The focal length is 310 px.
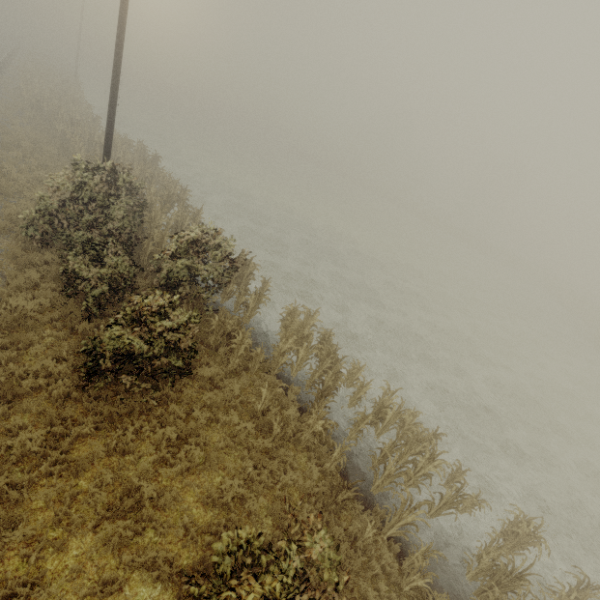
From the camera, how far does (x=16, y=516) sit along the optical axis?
535cm

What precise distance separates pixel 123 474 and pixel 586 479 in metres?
18.2

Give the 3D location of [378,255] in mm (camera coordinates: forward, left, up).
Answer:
(30014, -7552, 4313)

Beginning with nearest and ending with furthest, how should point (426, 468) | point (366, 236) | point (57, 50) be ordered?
point (426, 468) < point (366, 236) < point (57, 50)

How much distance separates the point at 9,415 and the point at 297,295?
1246 centimetres

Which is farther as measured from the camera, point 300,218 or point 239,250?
point 300,218

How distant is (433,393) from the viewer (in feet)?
47.2

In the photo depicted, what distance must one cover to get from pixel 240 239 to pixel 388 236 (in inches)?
1013

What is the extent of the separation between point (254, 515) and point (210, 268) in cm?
747

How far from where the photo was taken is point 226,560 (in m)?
4.86

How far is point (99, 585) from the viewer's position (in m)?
5.24

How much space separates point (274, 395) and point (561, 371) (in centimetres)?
2442

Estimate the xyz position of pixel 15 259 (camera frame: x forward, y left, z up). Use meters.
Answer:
(10.90, 10.12, 1.45)

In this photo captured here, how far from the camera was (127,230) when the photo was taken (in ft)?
36.2

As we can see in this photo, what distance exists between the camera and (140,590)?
547cm

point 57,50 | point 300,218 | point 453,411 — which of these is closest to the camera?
point 453,411

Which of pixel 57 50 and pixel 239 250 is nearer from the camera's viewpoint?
pixel 239 250

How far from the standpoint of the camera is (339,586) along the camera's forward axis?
4.06m

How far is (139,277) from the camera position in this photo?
12298 millimetres

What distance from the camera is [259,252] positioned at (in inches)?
785

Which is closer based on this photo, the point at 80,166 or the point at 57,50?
the point at 80,166
